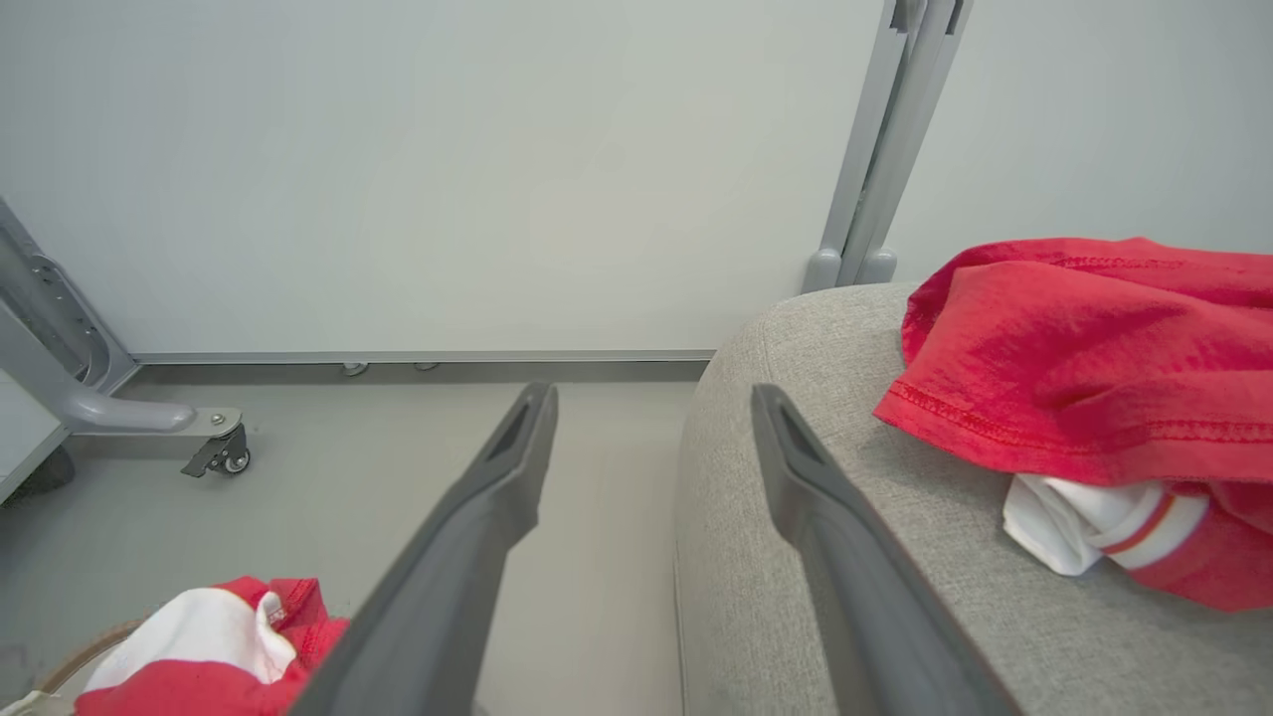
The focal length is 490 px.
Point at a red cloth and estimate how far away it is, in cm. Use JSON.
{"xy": [1083, 338], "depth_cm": 16.1}
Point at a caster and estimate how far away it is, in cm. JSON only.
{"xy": [223, 456], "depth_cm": 57.4}
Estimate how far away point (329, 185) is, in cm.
51.8
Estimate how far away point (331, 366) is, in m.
0.763
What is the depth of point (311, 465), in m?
0.618
